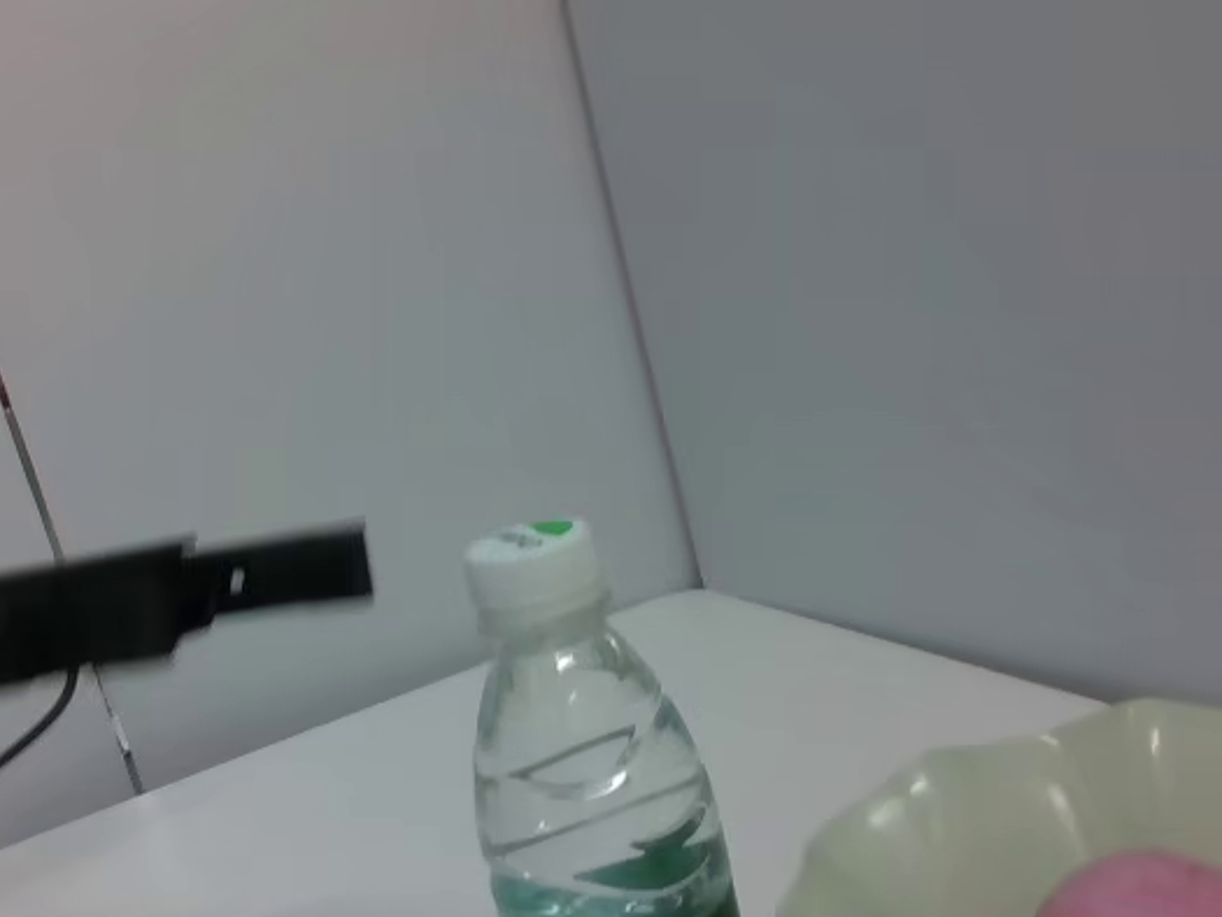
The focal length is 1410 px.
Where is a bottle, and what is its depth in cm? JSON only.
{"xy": [599, 825], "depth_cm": 32.6}
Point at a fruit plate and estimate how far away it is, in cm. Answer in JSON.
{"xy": [920, 890], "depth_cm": 41.1}
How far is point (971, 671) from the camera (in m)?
0.637
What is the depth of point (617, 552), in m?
0.840
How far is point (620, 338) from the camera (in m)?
0.818
